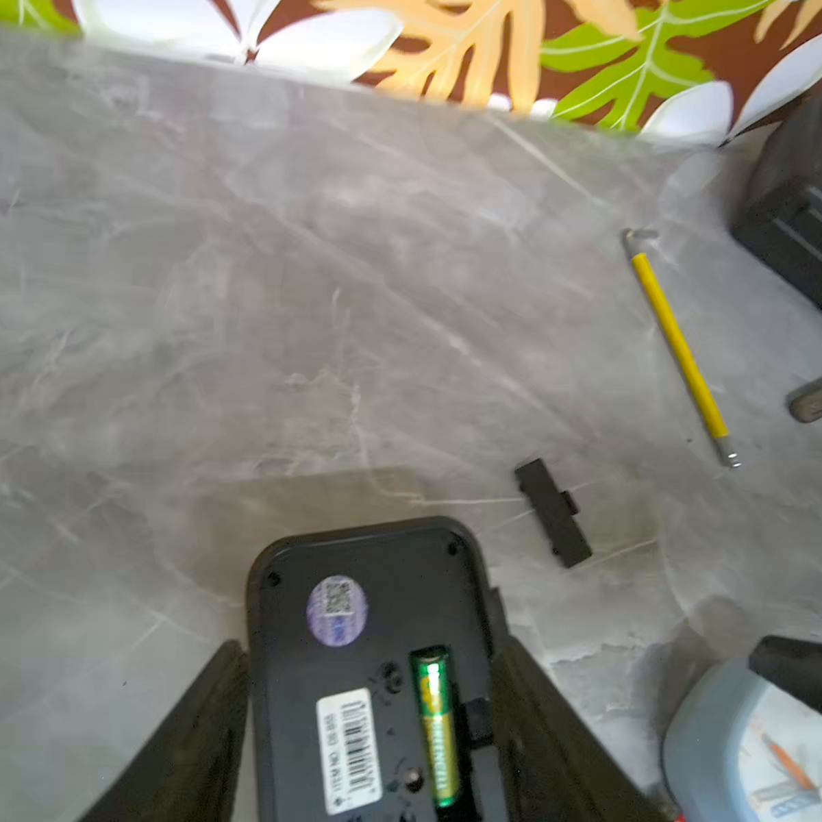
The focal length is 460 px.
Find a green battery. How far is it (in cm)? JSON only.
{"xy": [429, 660], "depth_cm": 17.7}
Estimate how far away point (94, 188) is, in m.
0.261
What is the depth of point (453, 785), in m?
0.166
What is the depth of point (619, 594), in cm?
25.2
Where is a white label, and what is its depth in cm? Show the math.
Pixel: (346, 734)
Endpoints: (321, 755), (376, 748)
Apparent size = sqrt((376 - 321)^2 + (755 - 748)^2) = 55 px
True size ≈ 1.9 cm
Depth = focal length * true size / apparent size = 460 * 1.9 / 55 = 15.9 cm
